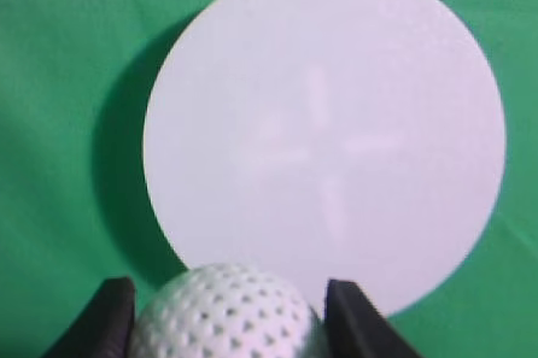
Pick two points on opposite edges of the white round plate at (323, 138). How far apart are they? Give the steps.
Physical size ≈ 11.8 cm
Edge pixels: (160, 73), (497, 193)
Size in the image = √((497 − 160)² + (193 − 73)²) = 358 px
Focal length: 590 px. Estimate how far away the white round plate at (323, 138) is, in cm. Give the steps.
Depth = focal length × physical size ÷ size in the image = 590 × 11.8 ÷ 358 = 19.4 cm
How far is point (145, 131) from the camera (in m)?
0.197
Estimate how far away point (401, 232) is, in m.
0.200
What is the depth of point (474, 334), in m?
0.203
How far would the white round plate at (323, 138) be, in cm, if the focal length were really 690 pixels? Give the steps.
Depth = focal length × physical size ÷ size in the image = 690 × 11.8 ÷ 358 = 22.7 cm
